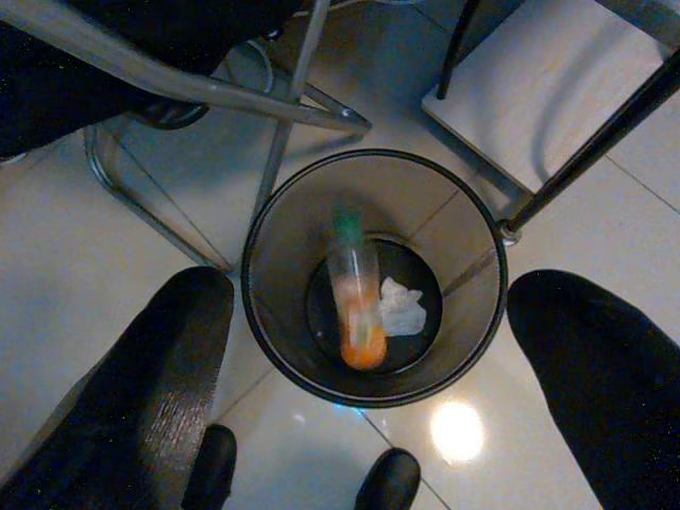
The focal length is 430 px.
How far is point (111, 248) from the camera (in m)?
0.660
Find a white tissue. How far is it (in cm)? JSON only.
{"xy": [405, 316], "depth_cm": 59.4}
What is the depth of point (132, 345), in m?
0.070
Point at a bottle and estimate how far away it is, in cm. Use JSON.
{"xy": [353, 259], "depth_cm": 52.0}
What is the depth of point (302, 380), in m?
0.380
